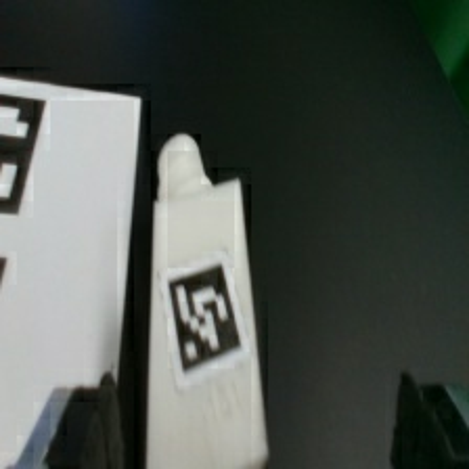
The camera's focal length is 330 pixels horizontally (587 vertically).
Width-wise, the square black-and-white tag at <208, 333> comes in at 2 cm.
